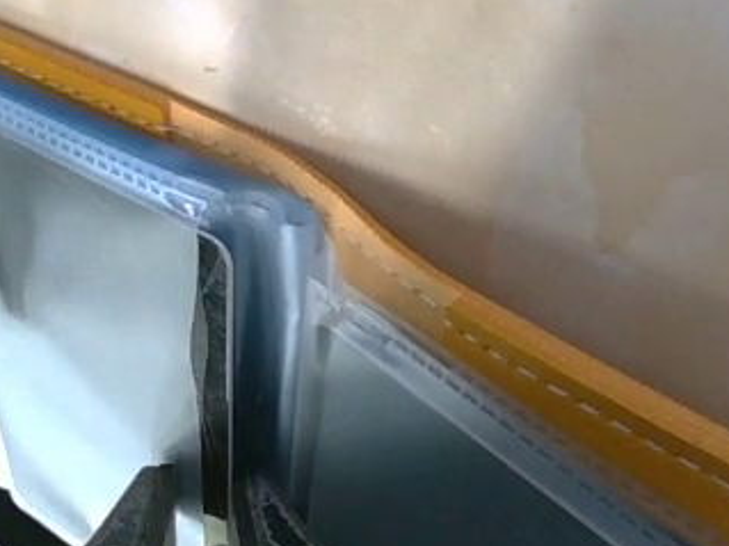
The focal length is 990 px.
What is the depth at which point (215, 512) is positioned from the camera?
0.455 ft

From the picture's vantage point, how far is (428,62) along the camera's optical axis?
9.6cm

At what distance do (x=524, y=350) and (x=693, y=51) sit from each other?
0.034 meters

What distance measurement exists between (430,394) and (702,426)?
0.090 ft

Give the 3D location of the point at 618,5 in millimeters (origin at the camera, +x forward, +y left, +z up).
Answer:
(84, -20, 21)

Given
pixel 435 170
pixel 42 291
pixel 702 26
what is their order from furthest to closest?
pixel 42 291 → pixel 435 170 → pixel 702 26

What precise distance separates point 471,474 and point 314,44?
1.95 inches

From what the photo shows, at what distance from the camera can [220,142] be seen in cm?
11.4

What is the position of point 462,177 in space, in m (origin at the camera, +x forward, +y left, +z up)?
(0.101, -0.009, 0.009)

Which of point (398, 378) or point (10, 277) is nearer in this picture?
point (398, 378)

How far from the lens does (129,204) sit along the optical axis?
119mm

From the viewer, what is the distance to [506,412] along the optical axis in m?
0.106

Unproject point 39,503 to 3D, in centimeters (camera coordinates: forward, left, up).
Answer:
(18.0, 6.2, -4.4)

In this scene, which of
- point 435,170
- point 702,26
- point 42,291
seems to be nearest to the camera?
point 702,26

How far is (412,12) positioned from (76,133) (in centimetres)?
4.6

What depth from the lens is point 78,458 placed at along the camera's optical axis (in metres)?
0.160

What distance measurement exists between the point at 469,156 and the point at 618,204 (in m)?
0.015

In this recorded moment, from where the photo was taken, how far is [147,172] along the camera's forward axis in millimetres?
114

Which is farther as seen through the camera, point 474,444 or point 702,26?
point 474,444

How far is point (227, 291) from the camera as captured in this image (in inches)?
4.52

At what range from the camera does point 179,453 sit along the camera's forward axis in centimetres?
13.9

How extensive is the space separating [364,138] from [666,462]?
0.044 m

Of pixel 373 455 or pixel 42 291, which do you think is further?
pixel 42 291
